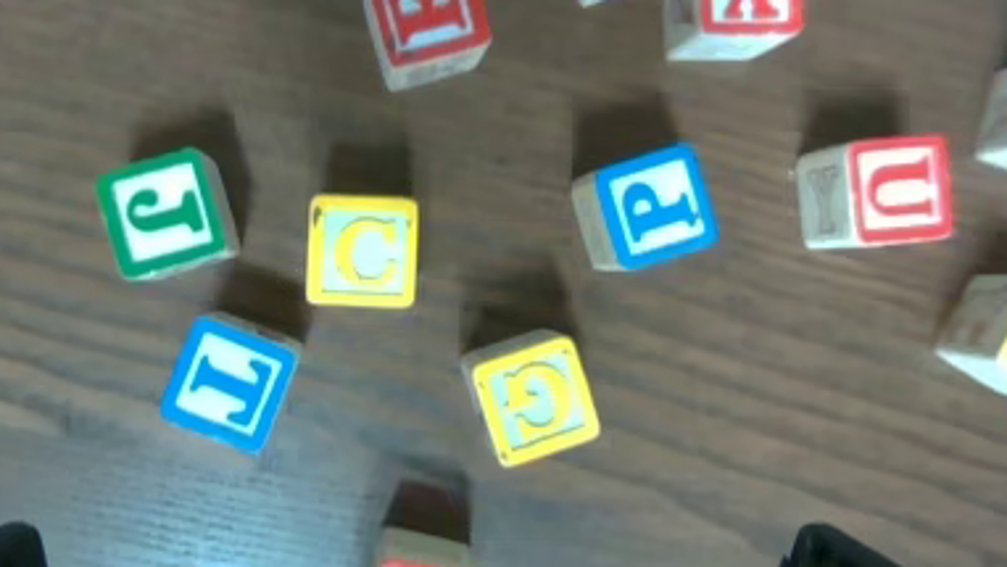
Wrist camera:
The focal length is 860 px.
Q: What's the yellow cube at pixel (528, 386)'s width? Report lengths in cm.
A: 3.0
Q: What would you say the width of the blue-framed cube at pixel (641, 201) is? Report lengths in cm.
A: 3.7
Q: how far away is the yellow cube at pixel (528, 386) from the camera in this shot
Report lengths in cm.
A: 23.9
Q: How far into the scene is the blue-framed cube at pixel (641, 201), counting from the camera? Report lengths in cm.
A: 24.2
